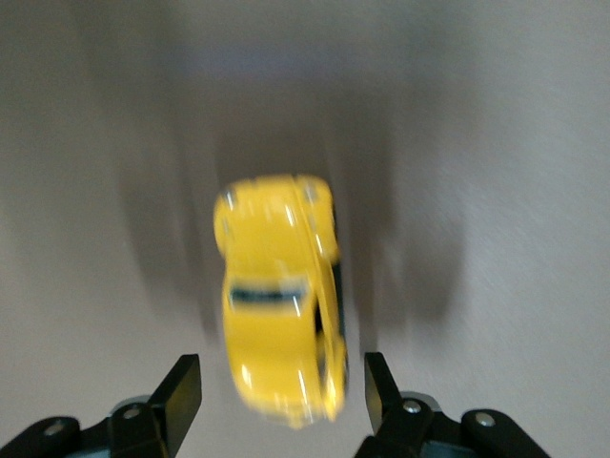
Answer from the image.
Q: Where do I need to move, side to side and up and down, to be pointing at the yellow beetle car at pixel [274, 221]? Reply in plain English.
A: The in-plane displacement between the gripper axis and the yellow beetle car amounts to 0.0 in left and 2.6 in up.
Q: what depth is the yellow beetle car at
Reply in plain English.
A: From where the picture was taken, the yellow beetle car is about 4.9 in away.
